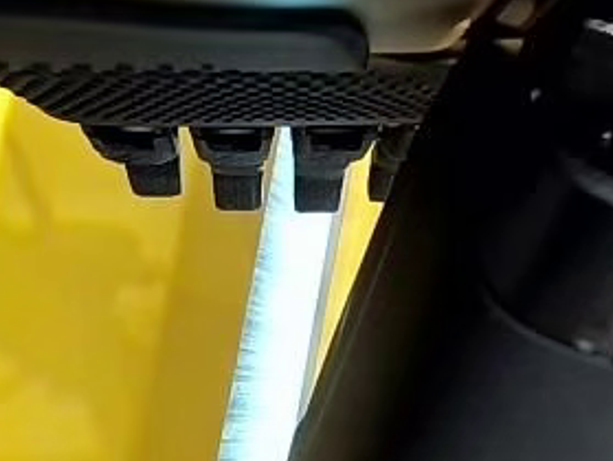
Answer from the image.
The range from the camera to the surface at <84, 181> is 58.8cm.
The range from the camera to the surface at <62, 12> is 6.4cm.
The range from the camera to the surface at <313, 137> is 13.8cm.
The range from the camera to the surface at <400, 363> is 7.0cm.
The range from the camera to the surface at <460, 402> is 6.7cm.
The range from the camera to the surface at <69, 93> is 8.9cm.
